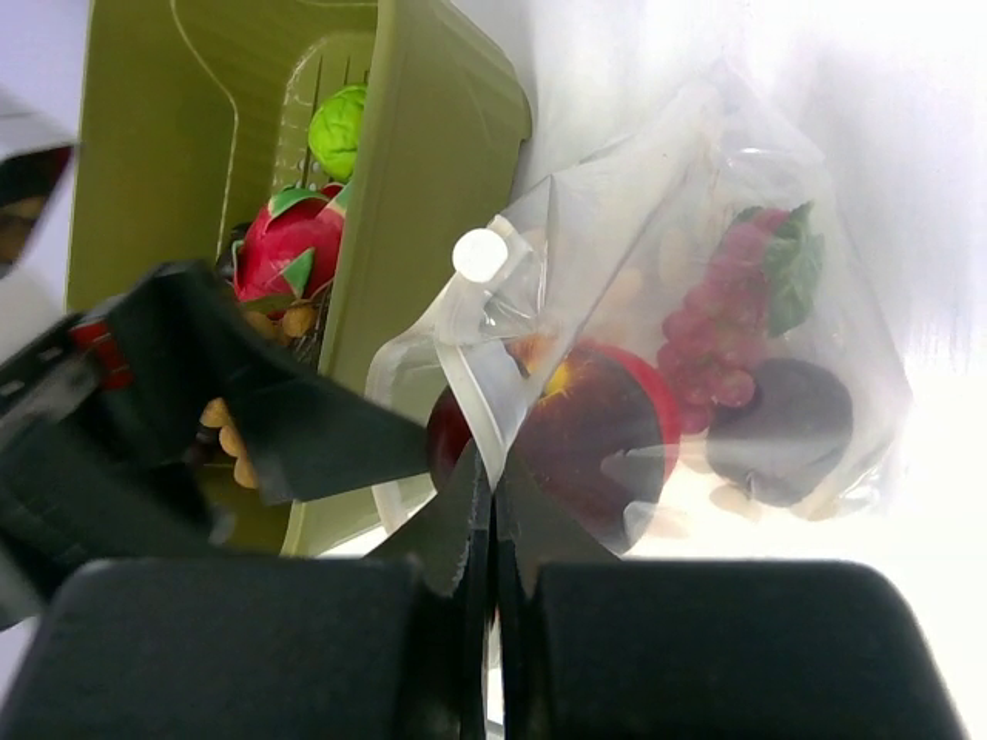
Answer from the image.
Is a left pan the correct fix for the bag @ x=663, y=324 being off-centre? No
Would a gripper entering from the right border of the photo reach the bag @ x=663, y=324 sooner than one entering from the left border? Yes
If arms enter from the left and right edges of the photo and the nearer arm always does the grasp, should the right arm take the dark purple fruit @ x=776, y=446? Yes
